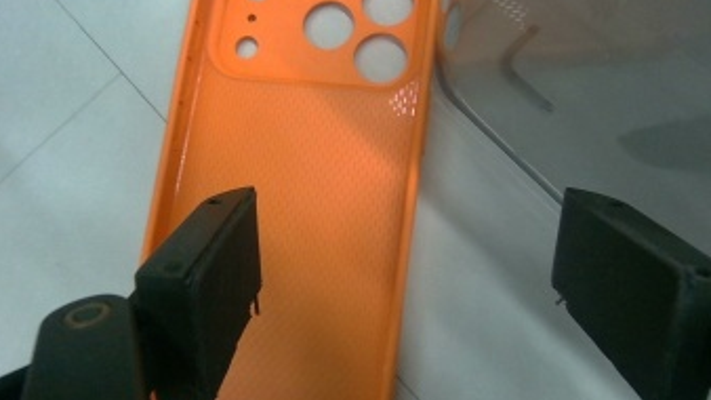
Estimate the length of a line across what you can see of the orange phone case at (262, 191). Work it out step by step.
True size ≈ 7.7 cm
Endpoints: (157, 179), (414, 209)
Apparent size = √((414 - 157)² + (209 - 179)²) = 259 px
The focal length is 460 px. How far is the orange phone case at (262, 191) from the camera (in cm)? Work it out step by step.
Depth = focal length × true size / apparent size = 460 × 7.7 / 259 = 13.7 cm
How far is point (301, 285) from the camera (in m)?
0.134
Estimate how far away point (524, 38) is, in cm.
14.1
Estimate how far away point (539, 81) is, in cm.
13.9
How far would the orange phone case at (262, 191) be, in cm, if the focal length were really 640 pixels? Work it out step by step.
Depth = focal length × true size / apparent size = 640 × 7.7 / 259 = 19.0 cm
